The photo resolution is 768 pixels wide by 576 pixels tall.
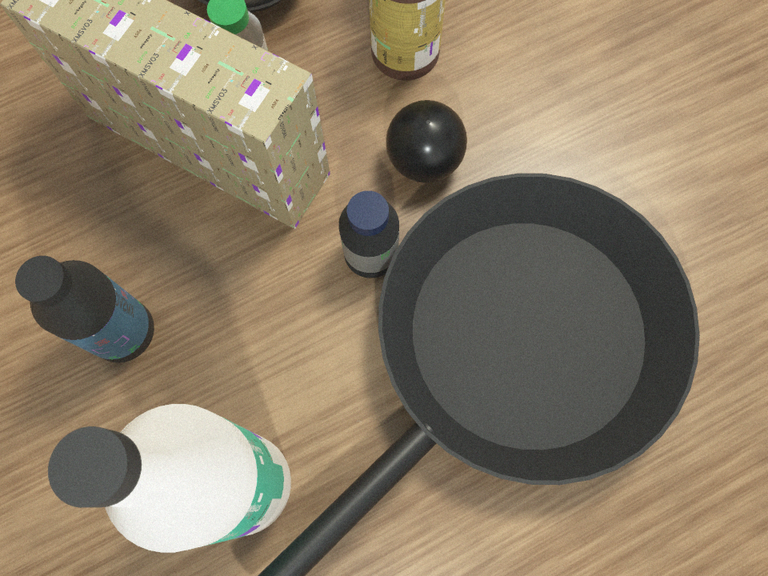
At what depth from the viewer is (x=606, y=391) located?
1.913 ft

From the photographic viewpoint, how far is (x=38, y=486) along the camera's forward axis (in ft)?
1.874

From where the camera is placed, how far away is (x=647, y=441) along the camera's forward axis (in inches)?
21.01

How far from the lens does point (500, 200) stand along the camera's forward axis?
60.4 cm

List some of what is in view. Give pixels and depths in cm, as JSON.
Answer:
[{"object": "box", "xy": [187, 94], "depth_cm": 48.5}]

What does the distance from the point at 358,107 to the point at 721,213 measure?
12.72 inches

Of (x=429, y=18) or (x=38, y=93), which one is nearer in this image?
(x=429, y=18)

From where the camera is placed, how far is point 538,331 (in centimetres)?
59.7

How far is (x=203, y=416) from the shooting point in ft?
1.285

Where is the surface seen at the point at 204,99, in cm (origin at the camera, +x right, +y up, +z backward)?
(-11.7, 12.3, -48.4)

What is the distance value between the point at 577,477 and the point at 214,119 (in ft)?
1.146

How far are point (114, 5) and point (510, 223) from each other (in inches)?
13.42

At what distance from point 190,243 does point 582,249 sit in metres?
0.327

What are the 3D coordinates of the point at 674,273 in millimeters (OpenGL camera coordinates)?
(223, 11, -571)

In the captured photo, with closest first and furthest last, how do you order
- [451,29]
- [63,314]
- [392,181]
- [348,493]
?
[63,314]
[348,493]
[392,181]
[451,29]

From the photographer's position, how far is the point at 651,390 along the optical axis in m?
0.568

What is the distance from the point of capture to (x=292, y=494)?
56.8 centimetres

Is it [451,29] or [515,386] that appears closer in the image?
[515,386]
